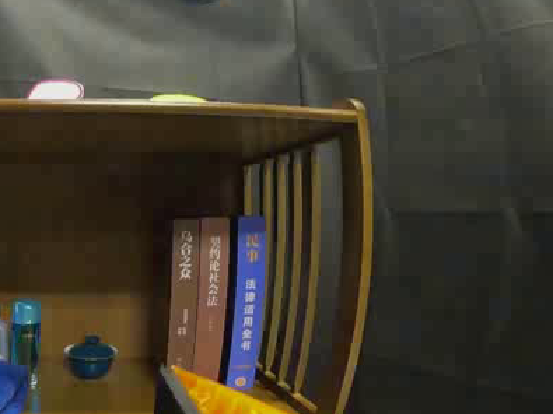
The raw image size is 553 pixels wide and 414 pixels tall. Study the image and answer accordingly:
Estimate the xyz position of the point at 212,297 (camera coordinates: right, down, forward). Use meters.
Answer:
(-0.076, 0.129, 0.570)

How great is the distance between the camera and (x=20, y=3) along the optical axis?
3.263ft

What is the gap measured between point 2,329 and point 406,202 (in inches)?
33.98

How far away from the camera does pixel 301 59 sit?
4.561 feet

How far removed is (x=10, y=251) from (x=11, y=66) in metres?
0.66

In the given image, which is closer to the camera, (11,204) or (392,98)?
(11,204)

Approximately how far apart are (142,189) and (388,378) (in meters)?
0.75

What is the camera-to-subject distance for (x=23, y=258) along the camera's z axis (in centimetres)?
61.4

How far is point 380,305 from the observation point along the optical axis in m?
1.04

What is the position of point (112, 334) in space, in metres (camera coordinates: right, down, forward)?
(-0.243, 0.235, 0.667)

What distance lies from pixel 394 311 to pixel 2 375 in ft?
2.72

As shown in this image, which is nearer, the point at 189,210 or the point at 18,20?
the point at 189,210

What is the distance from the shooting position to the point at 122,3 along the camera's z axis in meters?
1.15

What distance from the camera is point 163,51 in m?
1.18

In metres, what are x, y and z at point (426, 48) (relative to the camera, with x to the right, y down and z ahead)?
(0.420, -0.416, 1.047)

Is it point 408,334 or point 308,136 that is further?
point 408,334

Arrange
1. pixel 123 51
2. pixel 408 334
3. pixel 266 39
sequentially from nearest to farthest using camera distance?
1. pixel 408 334
2. pixel 123 51
3. pixel 266 39

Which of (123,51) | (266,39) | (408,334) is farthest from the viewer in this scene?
(266,39)

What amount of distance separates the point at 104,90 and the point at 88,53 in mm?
129

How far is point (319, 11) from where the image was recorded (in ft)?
4.47

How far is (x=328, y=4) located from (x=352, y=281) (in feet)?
3.88

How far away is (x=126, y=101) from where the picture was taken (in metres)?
0.38

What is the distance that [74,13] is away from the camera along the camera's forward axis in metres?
1.07
